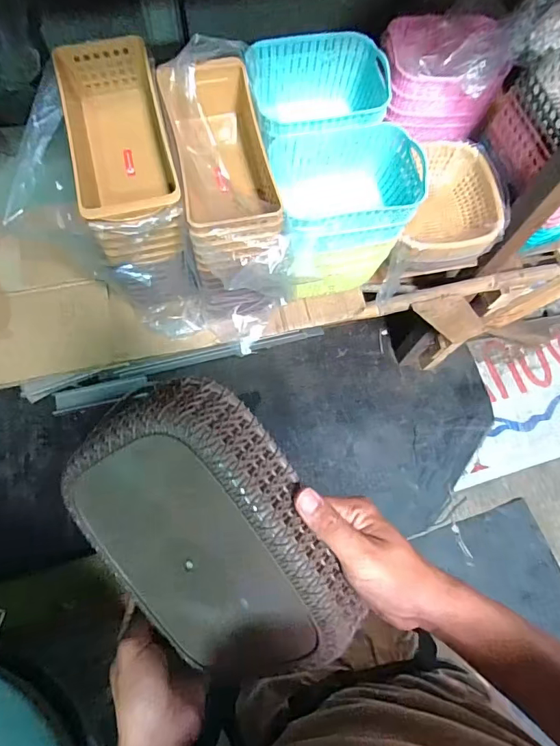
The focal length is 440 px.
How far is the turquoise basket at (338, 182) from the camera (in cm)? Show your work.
Opposite edges: (272, 173), (426, 173)
Real size: about 26.2 cm
Apparent size = 426 - 272 = 154 px
Depth = focal length * real size / apparent size = 440 * 26.2 / 154 = 74.9 cm
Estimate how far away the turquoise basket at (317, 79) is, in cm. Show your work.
Opposite edges: (250, 91), (390, 68)
Real size: about 24.8 cm
Apparent size = sqrt((390 - 250)^2 + (91 - 68)^2) = 142 px
Depth = focal length * real size / apparent size = 440 * 24.8 / 142 = 76.8 cm
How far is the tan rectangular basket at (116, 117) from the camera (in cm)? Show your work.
Opposite edges: (101, 40), (132, 215)
Real size: about 27.0 cm
Apparent size = sqrt((132 - 101)^2 + (215 - 40)^2) = 178 px
Depth = focal length * real size / apparent size = 440 * 27.0 / 178 = 66.7 cm
